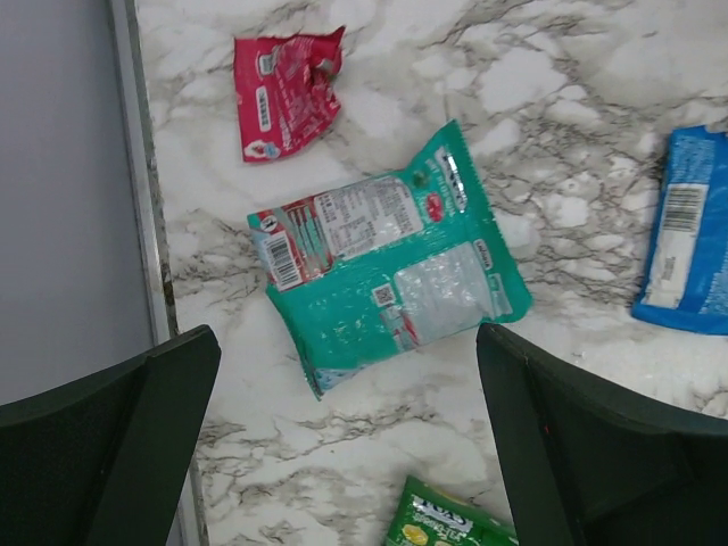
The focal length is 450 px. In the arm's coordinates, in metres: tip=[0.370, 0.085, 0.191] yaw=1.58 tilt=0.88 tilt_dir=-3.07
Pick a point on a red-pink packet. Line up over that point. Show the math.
Red-pink packet: pixel (284, 90)
Spot straight below the gripper: (370, 309)
Error right in the picture ≈ -0.058 m
Error up in the picture ≈ 0.146 m
Picture right, in the arm's axes = (cos(yaw), sin(yaw)) = (cos(1.58), sin(1.58)) = (-0.009, 1.000)
Picture up, in the arm's axes = (-sin(yaw), cos(yaw)) = (-1.000, -0.009)
Move = error right · picture right + error up · picture up = -0.058 · (-0.009, 1.000) + 0.146 · (-1.000, -0.009) = (-0.145, -0.059) m
New position = tip + move = (0.370, 0.085) + (-0.145, -0.059) = (0.225, 0.026) m
Distance to move = √((-0.145)² + (-0.059)²) = 0.157 m
Already lined up (within 0.02 m)? 0.157 ≥ 0.02, so no
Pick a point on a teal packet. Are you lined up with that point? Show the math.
Teal packet: pixel (387, 267)
Spot straight below the gripper: (370, 309)
Error right in the picture ≈ 0.011 m
Error up in the picture ≈ 0.026 m
Picture right, in the arm's axes = (cos(yaw), sin(yaw)) = (cos(1.58), sin(1.58)) = (-0.009, 1.000)
Picture up, in the arm's axes = (-sin(yaw), cos(yaw)) = (-1.000, -0.009)
Move = error right · picture right + error up · picture up = 0.011 · (-0.009, 1.000) + 0.026 · (-1.000, -0.009) = (-0.026, 0.011) m
New position = tip + move = (0.370, 0.085) + (-0.026, 0.011) = (0.344, 0.096) m
Distance to move = √((-0.026)² + 0.011²) = 0.028 m
Lined up (within 0.02 m)? 0.028 ≥ 0.02, so no
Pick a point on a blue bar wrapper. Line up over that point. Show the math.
Blue bar wrapper: pixel (688, 246)
Spot straight below the gripper: (370, 309)
Error right in the picture ≈ 0.207 m
Error up in the picture ≈ 0.039 m
Picture right, in the arm's axes = (cos(yaw), sin(yaw)) = (cos(1.58), sin(1.58)) = (-0.009, 1.000)
Picture up, in the arm's axes = (-sin(yaw), cos(yaw)) = (-1.000, -0.009)
Move = error right · picture right + error up · picture up = 0.207 · (-0.009, 1.000) + 0.039 · (-1.000, -0.009) = (-0.041, 0.207) m
New position = tip + move = (0.370, 0.085) + (-0.041, 0.207) = (0.329, 0.292) m
Distance to move = √((-0.041)² + 0.207²) = 0.211 m
Already lined up (within 0.02 m)? 0.211 ≥ 0.02, so no
